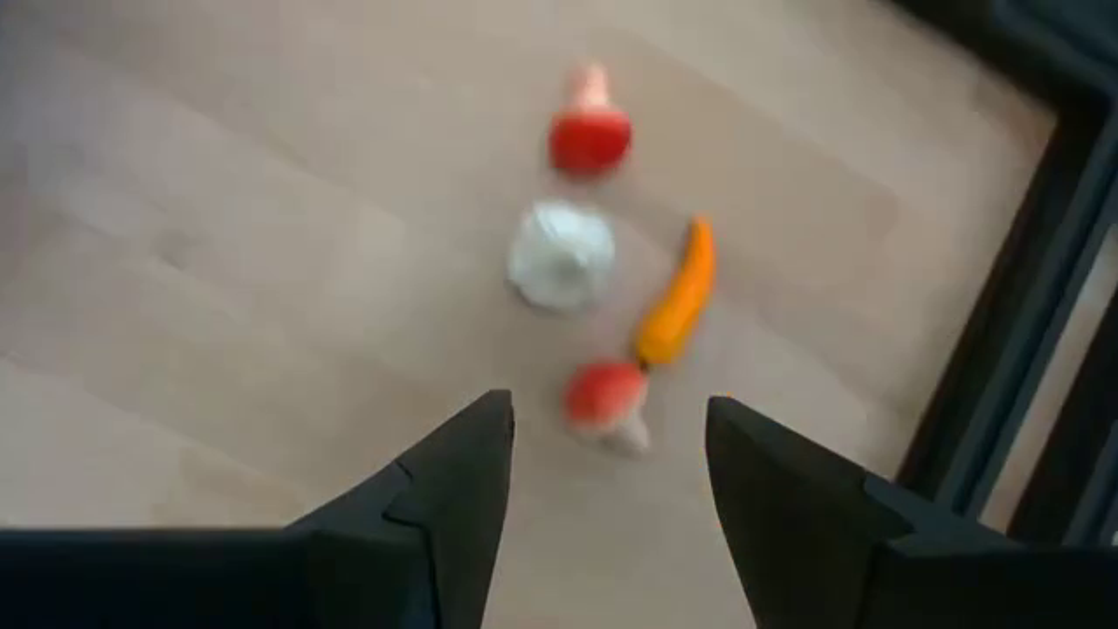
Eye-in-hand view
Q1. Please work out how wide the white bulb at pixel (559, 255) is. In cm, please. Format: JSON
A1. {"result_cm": 3}

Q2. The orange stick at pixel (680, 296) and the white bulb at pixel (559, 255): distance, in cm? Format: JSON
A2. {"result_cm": 4}

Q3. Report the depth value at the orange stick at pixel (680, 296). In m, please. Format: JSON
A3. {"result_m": 0.19}

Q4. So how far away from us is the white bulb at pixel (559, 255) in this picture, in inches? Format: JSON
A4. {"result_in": 7}

